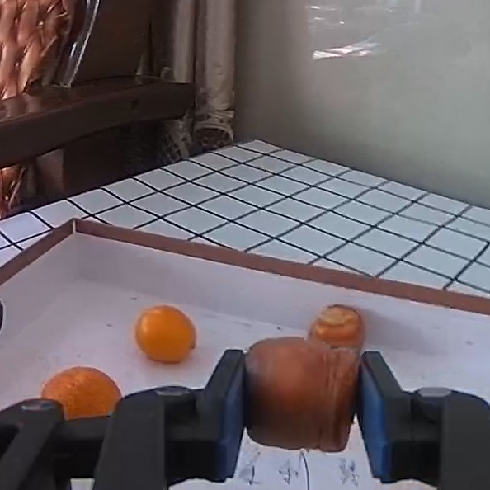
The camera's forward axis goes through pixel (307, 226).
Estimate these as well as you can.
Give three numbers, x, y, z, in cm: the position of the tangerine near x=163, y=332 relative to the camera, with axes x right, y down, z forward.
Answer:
[-7.7, 6.1, 33.3]
